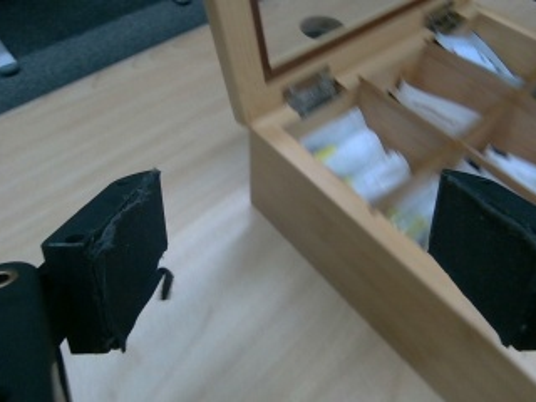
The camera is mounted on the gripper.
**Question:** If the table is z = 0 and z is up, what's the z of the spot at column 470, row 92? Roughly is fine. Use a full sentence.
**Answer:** Measured up from the table, the spot at column 470, row 92 is at 61 mm.

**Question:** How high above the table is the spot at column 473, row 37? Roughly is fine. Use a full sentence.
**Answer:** The spot at column 473, row 37 is 61 mm above the table.

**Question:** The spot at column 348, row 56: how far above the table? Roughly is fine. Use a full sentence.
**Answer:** Measured up from the table, the spot at column 348, row 56 is at 81 mm.

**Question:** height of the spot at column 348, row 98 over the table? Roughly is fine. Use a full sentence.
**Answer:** Relative to the table, the height of the spot at column 348, row 98 is 66 mm.

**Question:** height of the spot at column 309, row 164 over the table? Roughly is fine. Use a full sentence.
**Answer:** Measured up from the table, the spot at column 309, row 164 is at 74 mm.

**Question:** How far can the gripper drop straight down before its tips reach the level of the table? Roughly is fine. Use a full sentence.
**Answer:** To bring its tips level with the table, the hand must descend 121 mm.

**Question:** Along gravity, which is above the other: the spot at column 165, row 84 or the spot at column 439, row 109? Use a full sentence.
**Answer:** The one that's higher is the spot at column 439, row 109.

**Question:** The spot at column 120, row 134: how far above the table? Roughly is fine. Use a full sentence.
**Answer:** Measured up from the table, the spot at column 120, row 134 is at 0 mm.

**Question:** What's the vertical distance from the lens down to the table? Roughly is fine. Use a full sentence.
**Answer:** The camera is 213 mm above the table.

